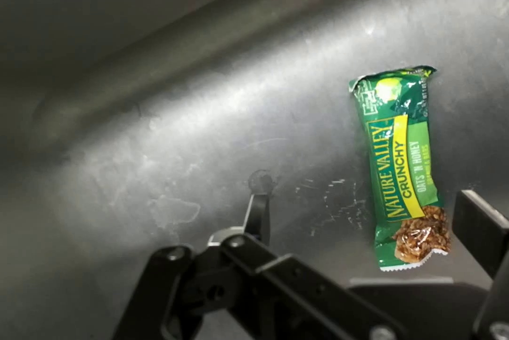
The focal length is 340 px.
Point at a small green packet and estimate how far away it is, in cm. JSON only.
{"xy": [390, 91], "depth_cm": 20.6}
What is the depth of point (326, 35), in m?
0.223
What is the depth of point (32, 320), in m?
0.178
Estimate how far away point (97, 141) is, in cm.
23.4
